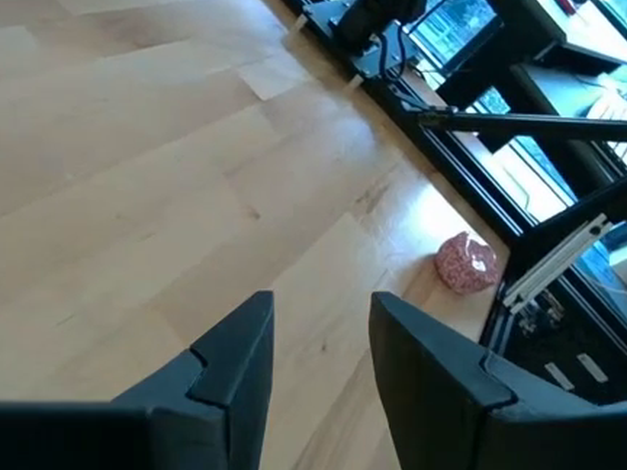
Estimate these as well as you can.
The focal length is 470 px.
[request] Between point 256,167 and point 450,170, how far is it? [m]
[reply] 0.31
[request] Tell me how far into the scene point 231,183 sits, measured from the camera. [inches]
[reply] 16
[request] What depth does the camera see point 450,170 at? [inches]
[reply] 25
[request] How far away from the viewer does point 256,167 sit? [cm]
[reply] 42
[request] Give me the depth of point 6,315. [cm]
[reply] 24
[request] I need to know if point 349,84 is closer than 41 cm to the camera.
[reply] no
